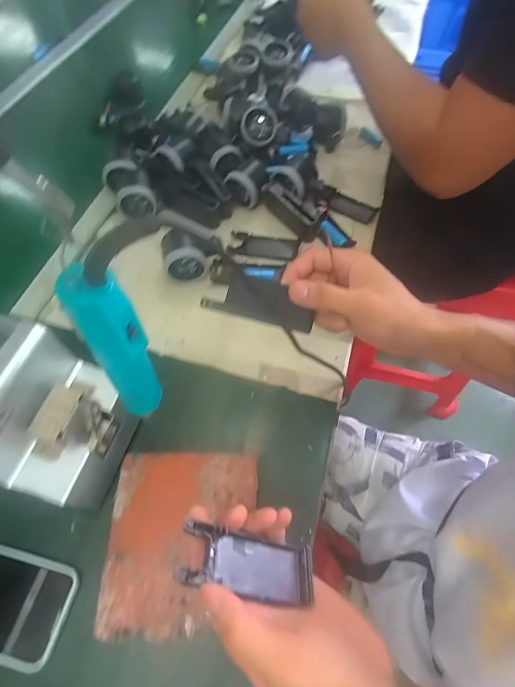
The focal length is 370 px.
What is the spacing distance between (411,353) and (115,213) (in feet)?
1.514

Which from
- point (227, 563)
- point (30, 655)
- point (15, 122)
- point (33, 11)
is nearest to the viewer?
point (227, 563)

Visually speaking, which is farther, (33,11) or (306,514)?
(33,11)

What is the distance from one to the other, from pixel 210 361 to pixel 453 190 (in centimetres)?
37.4

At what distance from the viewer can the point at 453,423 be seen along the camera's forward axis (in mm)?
1201

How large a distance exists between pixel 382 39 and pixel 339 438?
0.536 metres

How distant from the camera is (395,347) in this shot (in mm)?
344

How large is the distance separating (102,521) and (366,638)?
0.875ft

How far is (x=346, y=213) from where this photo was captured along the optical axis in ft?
1.882

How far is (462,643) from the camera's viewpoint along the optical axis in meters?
0.271

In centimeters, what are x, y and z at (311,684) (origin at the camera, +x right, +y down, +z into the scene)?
(2.9, 18.4, 19.8)

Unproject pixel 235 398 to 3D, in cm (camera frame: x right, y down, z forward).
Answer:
(-2.7, 6.8, 45.1)

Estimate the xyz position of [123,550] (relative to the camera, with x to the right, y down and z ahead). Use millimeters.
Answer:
(-117, 180, 318)

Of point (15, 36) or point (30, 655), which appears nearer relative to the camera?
point (30, 655)

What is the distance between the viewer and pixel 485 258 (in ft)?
2.157

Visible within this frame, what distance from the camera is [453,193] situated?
18.35 inches

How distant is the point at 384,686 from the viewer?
0.720ft

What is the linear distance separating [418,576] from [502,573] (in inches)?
6.12

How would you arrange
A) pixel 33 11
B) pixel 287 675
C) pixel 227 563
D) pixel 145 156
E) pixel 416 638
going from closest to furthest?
pixel 287 675 < pixel 227 563 < pixel 416 638 < pixel 145 156 < pixel 33 11

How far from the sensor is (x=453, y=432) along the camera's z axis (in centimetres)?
120.6

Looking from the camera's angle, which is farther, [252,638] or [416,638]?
[416,638]

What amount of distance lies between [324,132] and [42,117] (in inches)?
58.66

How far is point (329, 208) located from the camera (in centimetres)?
56.1
